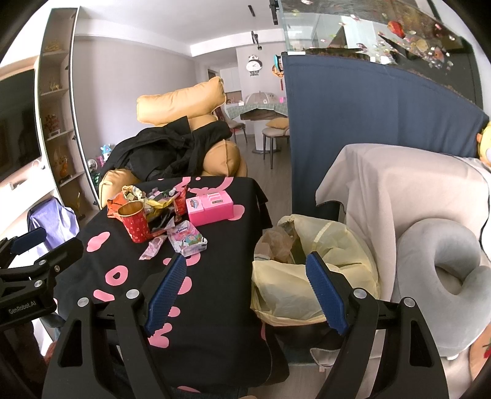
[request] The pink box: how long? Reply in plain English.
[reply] Around 10.8 cm long.
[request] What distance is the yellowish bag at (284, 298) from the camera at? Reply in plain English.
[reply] Estimated at 25.3 cm.
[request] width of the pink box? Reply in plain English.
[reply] Roughly 7.2 cm.
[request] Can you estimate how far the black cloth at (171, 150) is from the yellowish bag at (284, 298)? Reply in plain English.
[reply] My estimate is 84.8 cm.
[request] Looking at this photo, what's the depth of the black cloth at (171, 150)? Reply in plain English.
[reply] Depth: 85.8 cm.
